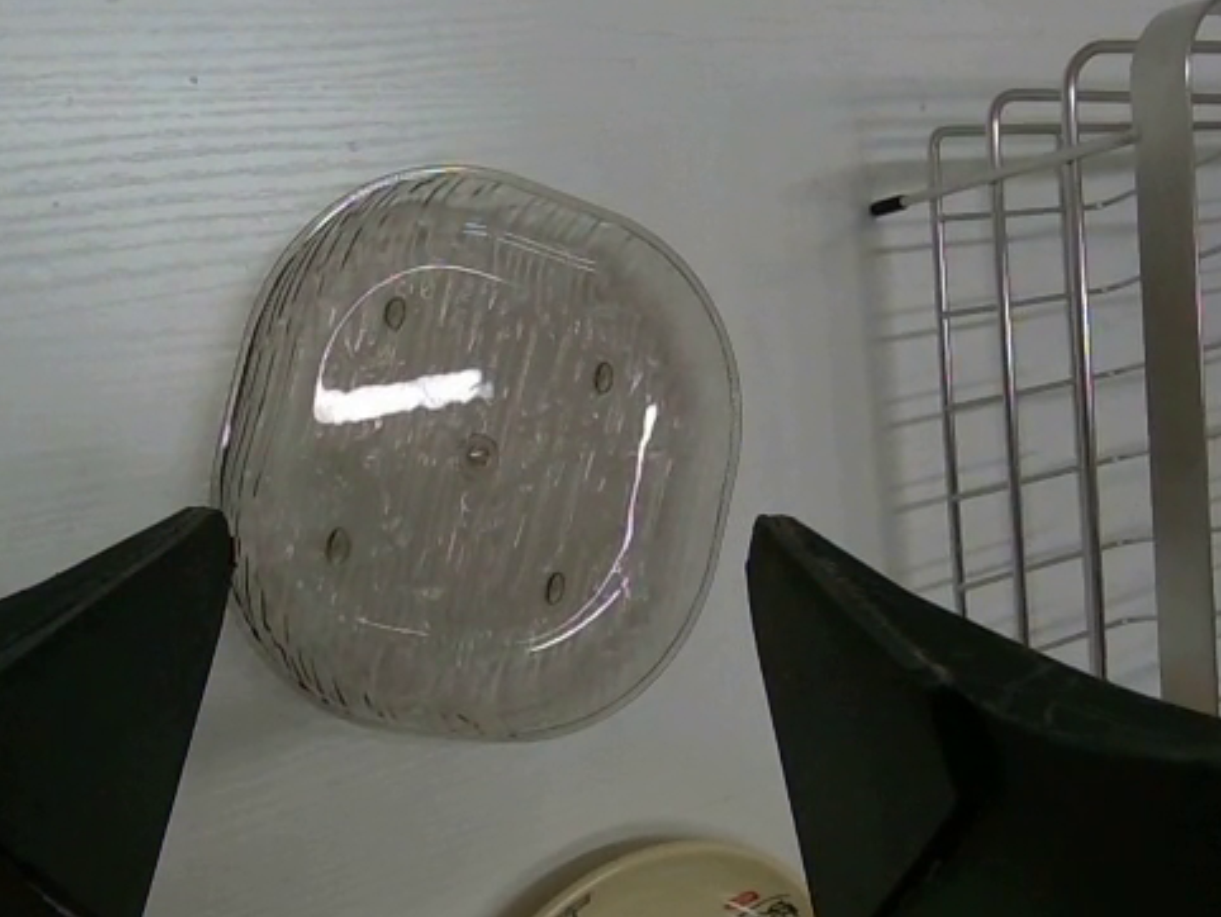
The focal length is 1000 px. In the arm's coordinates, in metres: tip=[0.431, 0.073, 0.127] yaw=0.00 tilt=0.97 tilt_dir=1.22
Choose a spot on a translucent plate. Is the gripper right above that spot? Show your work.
Translucent plate: pixel (477, 459)
Where the gripper would land: (296, 492)
Gap right in the image ≈ 0.050 m
Gap up in the image ≈ 0.008 m
Image right, in the arm's axes = (cos(yaw), sin(yaw)) = (cos(0.00), sin(0.00)) = (1.000, 0.000)
Image up, in the arm's axes = (-sin(yaw), cos(yaw)) = (0.000, 1.000)
Move = gap right × image right + gap up × image up = 0.050 × (1.000, 0.000) + 0.008 × (0.000, 1.000) = (0.050, 0.008) m
Goal = tip + move = (0.431, 0.073) + (0.050, 0.008) = (0.481, 0.081) m
Length of the move = √(0.050² + 0.008²) = 0.051 m
Lined up (within 0.02 m)? 0.051 ≥ 0.02, so no
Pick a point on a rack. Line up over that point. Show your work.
Rack: pixel (1141, 219)
Where the gripper would land: (296, 492)
Gap right in the image ≈ 0.179 m
Gap up in the image ≈ 0.067 m
Image right, in the arm's axes = (cos(yaw), sin(yaw)) = (cos(0.00), sin(0.00)) = (1.000, 0.000)
Image up, in the arm's axes = (-sin(yaw), cos(yaw)) = (0.000, 1.000)
Move = gap right × image right + gap up × image up = 0.179 × (1.000, 0.000) + 0.067 × (0.000, 1.000) = (0.179, 0.067) m
Goal = tip + move = (0.431, 0.073) + (0.179, 0.067) = (0.610, 0.140) m
Length of the move = √(0.179² + 0.067²) = 0.191 m
Lined up already (within 0.02 m)? 0.191 ≥ 0.02, so no
